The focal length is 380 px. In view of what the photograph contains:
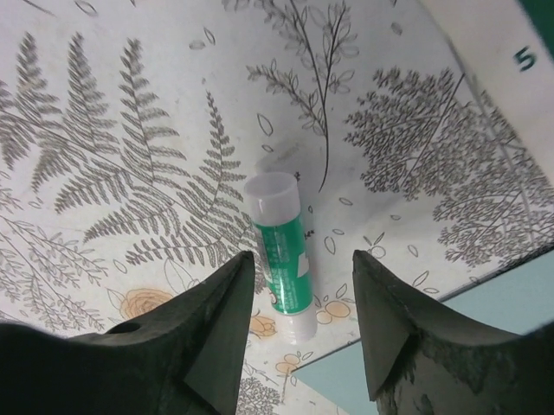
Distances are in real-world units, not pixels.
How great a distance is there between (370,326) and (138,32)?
0.119m

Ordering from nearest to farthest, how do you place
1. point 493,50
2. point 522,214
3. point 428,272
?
1. point 493,50
2. point 522,214
3. point 428,272

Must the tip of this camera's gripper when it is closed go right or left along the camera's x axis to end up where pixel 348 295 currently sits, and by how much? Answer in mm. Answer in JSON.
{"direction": "right", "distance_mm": 24}

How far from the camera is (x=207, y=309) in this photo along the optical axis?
0.088 metres

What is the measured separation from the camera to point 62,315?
22.3cm

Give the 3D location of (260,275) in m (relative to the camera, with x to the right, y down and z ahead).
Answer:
(-0.007, 0.032, 0.180)

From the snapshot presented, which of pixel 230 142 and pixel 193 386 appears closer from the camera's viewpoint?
pixel 193 386

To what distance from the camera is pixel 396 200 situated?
145 mm

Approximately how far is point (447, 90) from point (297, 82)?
5.0 cm

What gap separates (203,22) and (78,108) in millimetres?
61

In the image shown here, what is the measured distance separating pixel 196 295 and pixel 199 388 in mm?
27

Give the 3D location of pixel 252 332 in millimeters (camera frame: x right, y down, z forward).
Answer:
(-13, 68, 205)

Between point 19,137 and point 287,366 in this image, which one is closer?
point 19,137

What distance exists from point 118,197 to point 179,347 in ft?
0.383

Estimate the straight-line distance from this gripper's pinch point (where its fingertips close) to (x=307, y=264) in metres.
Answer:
0.014

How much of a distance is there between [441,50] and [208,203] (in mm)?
104

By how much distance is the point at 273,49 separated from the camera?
12.1 centimetres

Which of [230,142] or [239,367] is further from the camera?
[230,142]

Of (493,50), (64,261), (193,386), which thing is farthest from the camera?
(64,261)

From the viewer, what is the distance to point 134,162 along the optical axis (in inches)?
6.11

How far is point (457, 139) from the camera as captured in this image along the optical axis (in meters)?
0.127

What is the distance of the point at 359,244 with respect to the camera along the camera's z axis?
160mm

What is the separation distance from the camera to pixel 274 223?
14.0 cm

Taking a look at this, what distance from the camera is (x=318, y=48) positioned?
0.390ft

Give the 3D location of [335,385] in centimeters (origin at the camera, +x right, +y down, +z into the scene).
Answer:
(3.5, 10.6, 22.0)

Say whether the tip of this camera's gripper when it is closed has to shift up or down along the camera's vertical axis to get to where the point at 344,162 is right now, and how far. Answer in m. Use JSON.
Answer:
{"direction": "up", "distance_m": 0.037}

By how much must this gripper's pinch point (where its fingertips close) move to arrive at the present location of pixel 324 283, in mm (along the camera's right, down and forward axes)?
(12, 16, 27)
